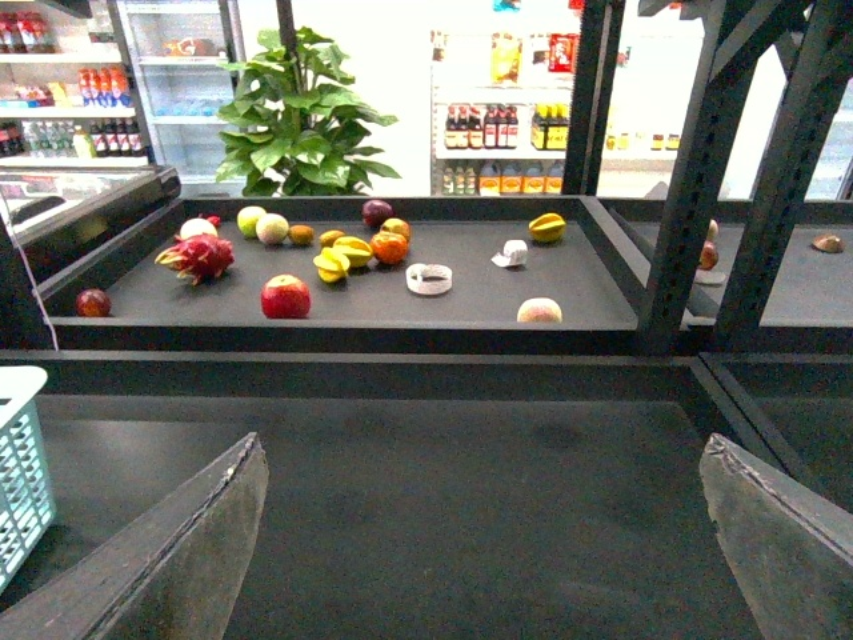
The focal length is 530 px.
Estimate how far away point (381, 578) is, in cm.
56.4
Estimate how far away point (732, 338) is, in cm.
83.5
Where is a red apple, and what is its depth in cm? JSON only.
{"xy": [285, 296], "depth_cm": 101.0}
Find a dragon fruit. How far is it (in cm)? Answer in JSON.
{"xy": [203, 256], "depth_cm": 118.2}
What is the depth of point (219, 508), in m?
0.080
